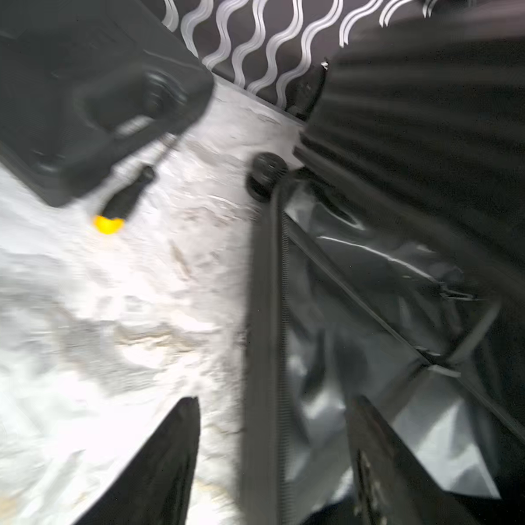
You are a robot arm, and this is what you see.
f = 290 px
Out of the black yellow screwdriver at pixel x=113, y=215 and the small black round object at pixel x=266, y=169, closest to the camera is the black yellow screwdriver.
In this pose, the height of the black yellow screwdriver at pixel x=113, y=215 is 2cm.
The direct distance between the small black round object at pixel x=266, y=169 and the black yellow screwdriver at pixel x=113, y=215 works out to 19cm.
